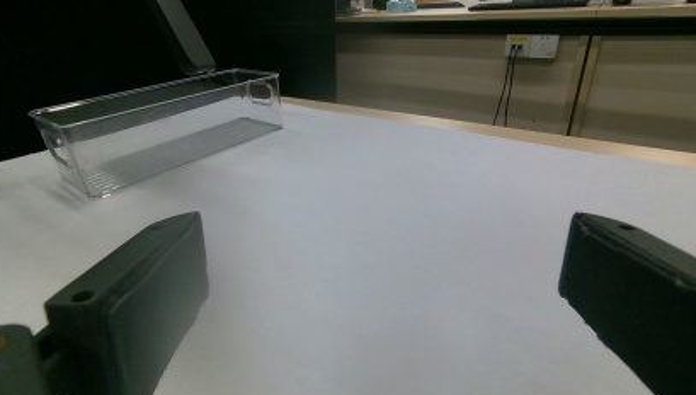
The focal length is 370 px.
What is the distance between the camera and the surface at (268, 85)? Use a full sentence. In this image, the depth of the surface at (268, 85) is roughly 47.7 cm.
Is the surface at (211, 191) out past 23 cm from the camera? Yes
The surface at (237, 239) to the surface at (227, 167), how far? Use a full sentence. Measured in 3D, the distance from the surface at (237, 239) to the surface at (227, 167) is 14.7 cm.
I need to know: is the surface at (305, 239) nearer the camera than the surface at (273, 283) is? No
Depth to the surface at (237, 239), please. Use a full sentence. Along the camera's viewing axis, the surface at (237, 239) is 28.3 cm out.
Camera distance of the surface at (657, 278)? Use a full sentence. The distance from the camera to the surface at (657, 278) comes out to 6.5 cm.
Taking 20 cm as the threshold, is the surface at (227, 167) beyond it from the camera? Yes
